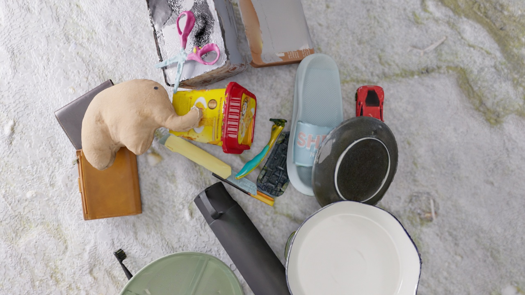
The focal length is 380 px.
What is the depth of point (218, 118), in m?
0.584
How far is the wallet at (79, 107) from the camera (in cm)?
69.4
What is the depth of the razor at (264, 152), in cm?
65.6
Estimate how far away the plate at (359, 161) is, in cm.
62.3
